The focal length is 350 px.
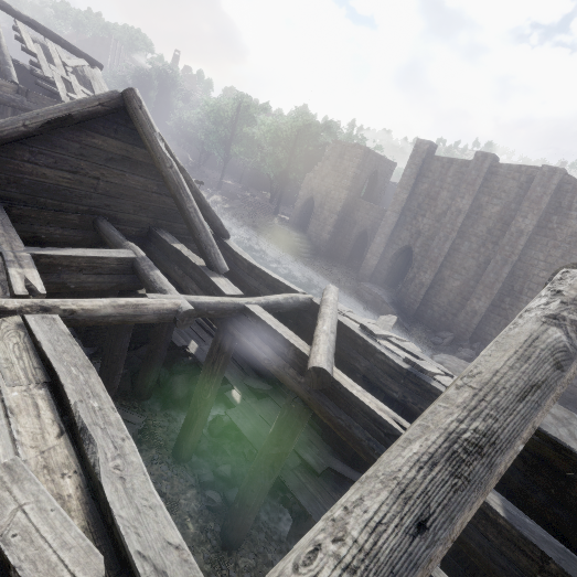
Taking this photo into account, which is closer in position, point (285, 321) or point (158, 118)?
point (285, 321)

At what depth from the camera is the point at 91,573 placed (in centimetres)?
218

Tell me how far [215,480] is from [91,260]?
650 cm

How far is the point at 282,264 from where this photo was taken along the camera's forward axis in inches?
1255

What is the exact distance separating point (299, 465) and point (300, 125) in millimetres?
39188

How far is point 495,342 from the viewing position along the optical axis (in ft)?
7.57

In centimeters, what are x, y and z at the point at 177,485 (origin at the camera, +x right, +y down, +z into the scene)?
(-275, 485, 861)

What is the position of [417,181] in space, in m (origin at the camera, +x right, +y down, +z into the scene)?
(10.45, -8.75, 29.23)

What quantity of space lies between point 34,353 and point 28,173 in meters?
5.64

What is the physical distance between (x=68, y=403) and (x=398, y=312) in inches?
1057

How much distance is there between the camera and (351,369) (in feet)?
29.1

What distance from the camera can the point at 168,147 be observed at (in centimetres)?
921

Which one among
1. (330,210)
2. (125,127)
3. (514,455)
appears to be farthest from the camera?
(330,210)

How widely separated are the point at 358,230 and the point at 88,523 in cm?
3328

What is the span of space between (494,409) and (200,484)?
8.89 m

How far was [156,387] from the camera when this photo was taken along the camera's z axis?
1135cm

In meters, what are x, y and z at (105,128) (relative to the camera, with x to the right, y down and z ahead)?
(-4.37, -3.81, 8.15)

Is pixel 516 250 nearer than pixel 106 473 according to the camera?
No

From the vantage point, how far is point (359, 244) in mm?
37647

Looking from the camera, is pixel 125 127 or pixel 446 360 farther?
pixel 446 360

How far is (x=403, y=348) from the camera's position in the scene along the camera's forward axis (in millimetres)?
9168

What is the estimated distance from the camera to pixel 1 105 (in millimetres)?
12794

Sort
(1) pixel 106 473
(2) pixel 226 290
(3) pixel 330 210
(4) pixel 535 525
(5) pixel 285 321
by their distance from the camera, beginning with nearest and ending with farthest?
1. (1) pixel 106 473
2. (4) pixel 535 525
3. (2) pixel 226 290
4. (5) pixel 285 321
5. (3) pixel 330 210
